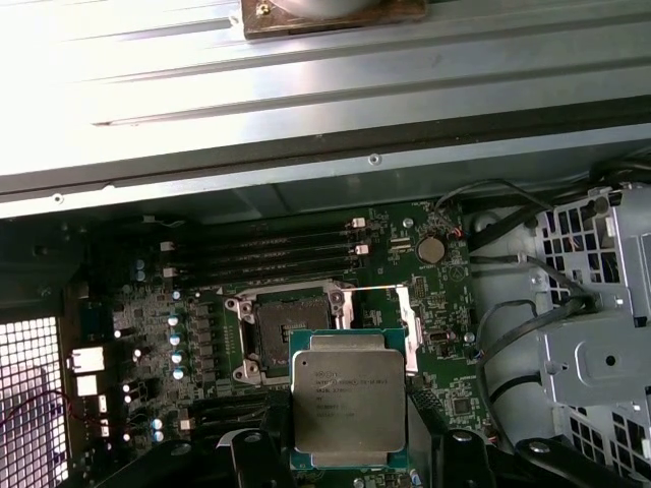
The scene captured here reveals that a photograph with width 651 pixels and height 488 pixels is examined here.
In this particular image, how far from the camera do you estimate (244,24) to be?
0.335 m

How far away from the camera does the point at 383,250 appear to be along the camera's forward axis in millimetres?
318

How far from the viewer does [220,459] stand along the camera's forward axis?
0.329 feet

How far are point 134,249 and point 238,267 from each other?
0.278 feet

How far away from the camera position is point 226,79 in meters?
0.336

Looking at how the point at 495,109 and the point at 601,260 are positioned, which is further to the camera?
the point at 495,109

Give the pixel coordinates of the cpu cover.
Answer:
(380,325)

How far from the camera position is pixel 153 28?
1.119 ft

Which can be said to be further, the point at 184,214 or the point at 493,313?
the point at 493,313

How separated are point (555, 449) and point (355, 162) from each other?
4.76 inches

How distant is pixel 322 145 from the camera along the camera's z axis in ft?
0.561

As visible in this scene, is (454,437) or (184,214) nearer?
(454,437)

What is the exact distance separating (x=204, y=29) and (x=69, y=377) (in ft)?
0.970

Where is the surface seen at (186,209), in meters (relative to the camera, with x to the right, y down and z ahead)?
(-0.093, -0.026, 0.268)

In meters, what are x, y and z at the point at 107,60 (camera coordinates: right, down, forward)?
(-0.187, -0.162, 0.340)

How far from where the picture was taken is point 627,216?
0.236 m

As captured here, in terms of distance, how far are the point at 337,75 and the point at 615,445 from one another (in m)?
0.335

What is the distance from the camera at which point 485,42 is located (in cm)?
33.2
